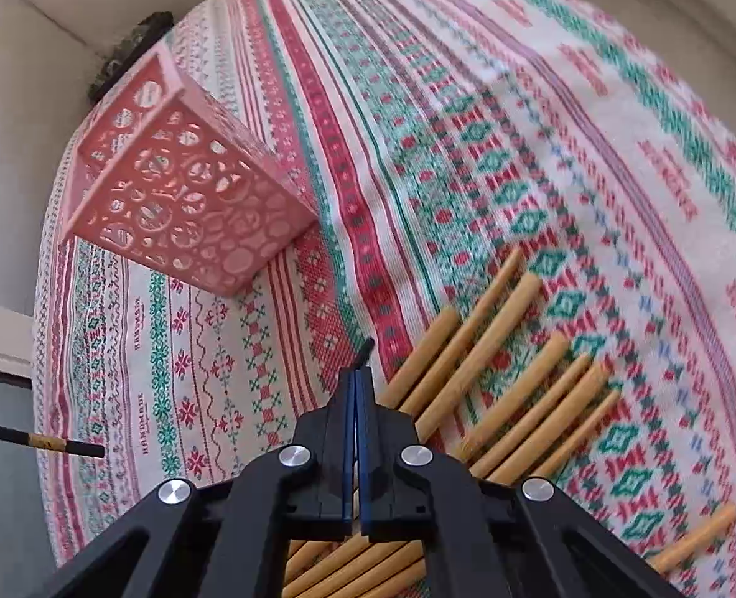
I'd like the distance from the camera to the point at (x=579, y=560).
Answer:
About 5.1 centimeters.
Where along the depth axis is the point at (x=157, y=56), counting from the camera?
Answer:
About 13.1 centimeters.
how far away is the point at (x=299, y=23) from the camera in this shot
Answer:
About 25.7 centimeters.
in the picture how much farther away the point at (x=407, y=145) is than the point at (x=649, y=145)
Answer:
About 5.0 centimeters.
Find the real distance, not the image one, between the point at (x=649, y=145) and the point at (x=609, y=435).
Answer:
About 12.1 centimeters.
How far back from the lens is the point at (x=356, y=289)?
Answer:
About 16.6 centimeters.
Is the point at (x=609, y=435) out past 7 centimeters from the camera? Write 1 for yes and 0 for no.
Answer:
1
Can you estimate how far the point at (x=407, y=145) is from the point at (x=157, y=56)?
Answer:
About 13.0 centimeters.
